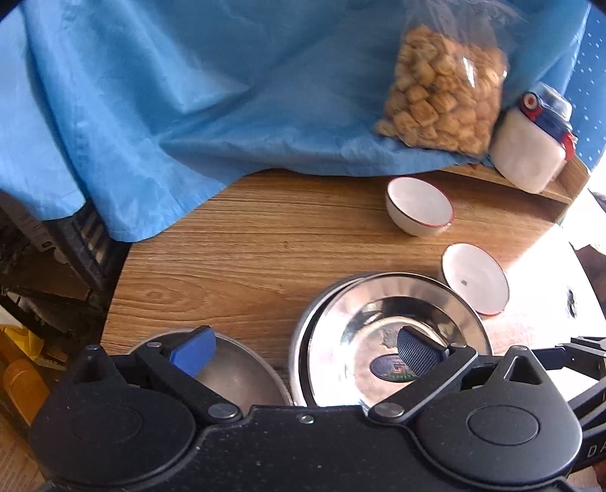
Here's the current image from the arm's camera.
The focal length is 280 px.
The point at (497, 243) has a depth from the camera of 13 inches.
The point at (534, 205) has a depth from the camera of 17 inches.
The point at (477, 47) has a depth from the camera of 9 inches.
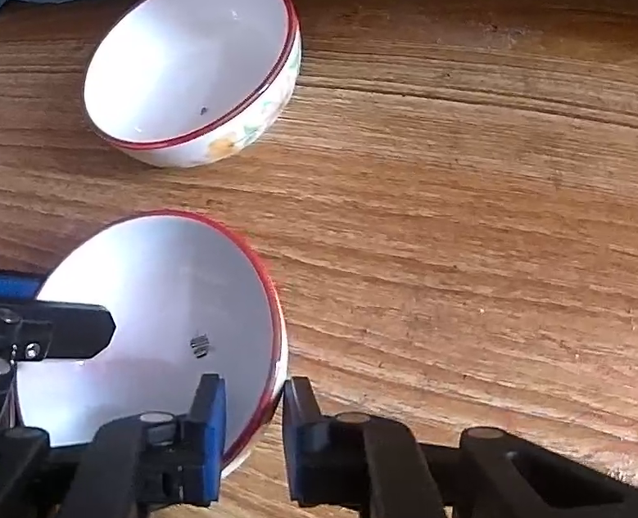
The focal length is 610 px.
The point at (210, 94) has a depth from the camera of 9 inches.
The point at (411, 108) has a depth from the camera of 8 inches.
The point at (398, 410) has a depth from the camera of 7 inches.
